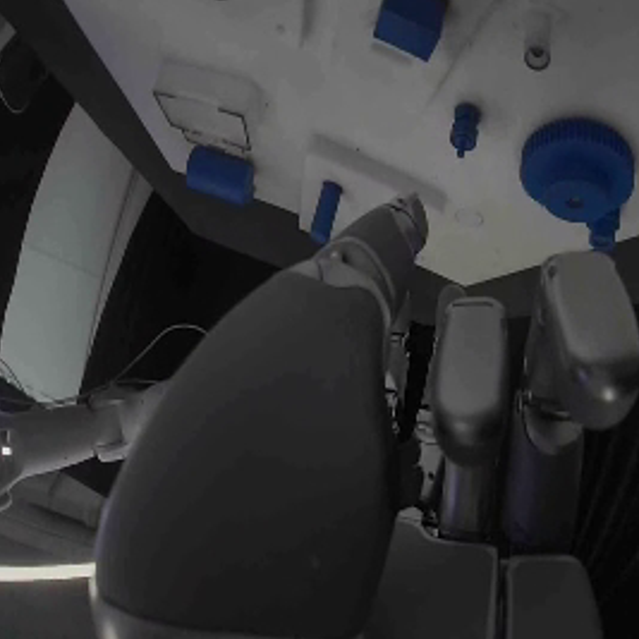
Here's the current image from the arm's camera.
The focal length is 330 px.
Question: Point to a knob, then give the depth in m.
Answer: (580, 173), 0.11 m

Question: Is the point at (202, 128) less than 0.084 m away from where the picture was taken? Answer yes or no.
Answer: No

